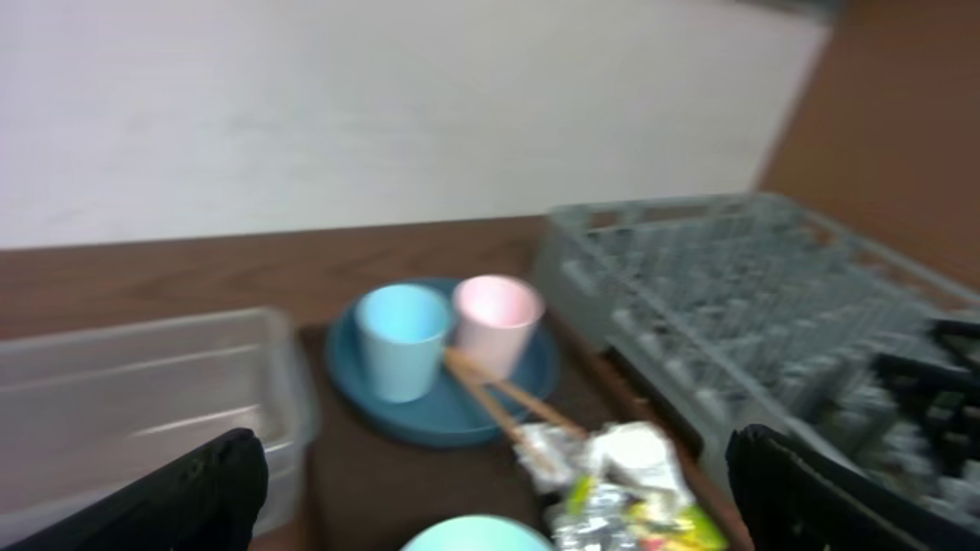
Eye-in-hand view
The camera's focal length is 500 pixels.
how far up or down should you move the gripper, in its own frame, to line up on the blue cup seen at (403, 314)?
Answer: down 5.9 inches
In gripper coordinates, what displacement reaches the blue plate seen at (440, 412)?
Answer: left 1.9 inches; down 9.0 inches; forward 10.7 inches
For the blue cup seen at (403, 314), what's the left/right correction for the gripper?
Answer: left 3.1 inches
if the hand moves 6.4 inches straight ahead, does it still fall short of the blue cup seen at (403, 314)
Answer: yes
